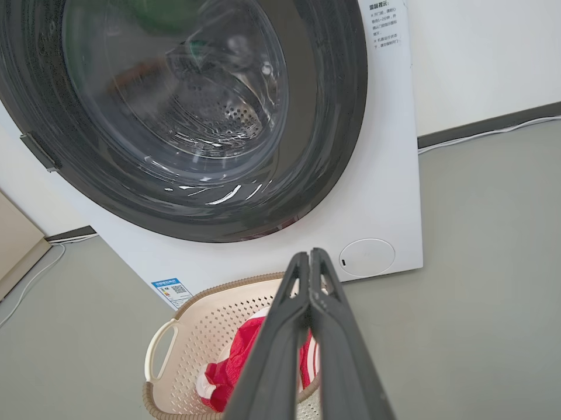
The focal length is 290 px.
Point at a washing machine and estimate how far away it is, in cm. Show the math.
Position in the image: (213, 112)
Endpoints: (33, 153), (416, 153)
Size in the image = 416 - 33 = 383 px
Physical size ≈ 56.5 cm
Depth = focal length · physical size / size in the image = 290 · 56.5 / 383 = 42.8 cm
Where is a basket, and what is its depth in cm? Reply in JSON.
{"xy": [210, 317], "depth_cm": 54.6}
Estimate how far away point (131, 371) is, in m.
0.632
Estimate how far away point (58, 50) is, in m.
0.346
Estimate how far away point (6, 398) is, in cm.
67.9
